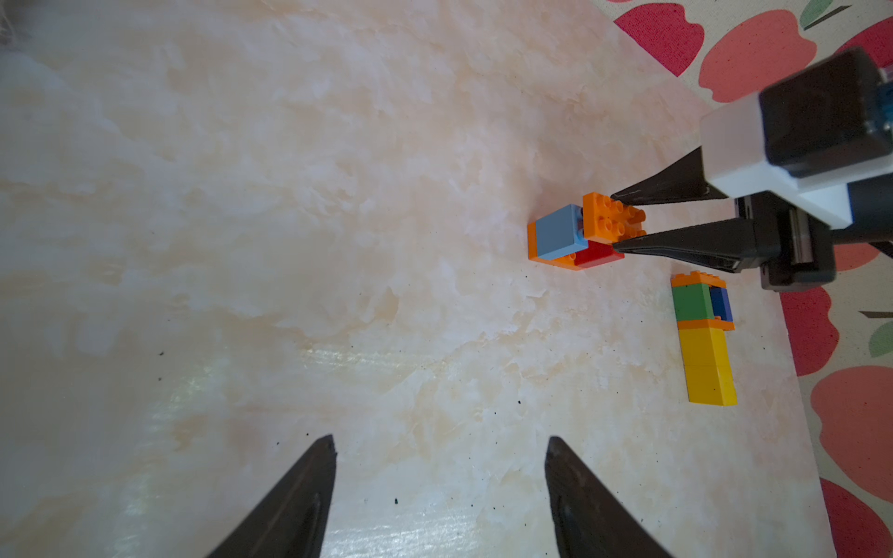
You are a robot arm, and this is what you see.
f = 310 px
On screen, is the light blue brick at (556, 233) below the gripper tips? no
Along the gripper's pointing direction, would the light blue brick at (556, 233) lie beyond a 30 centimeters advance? no
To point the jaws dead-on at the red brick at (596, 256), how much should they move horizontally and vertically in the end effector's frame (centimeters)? right 13.4 / down 2.1
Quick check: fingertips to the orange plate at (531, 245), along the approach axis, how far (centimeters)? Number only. 19.4
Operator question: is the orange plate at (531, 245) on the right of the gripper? yes
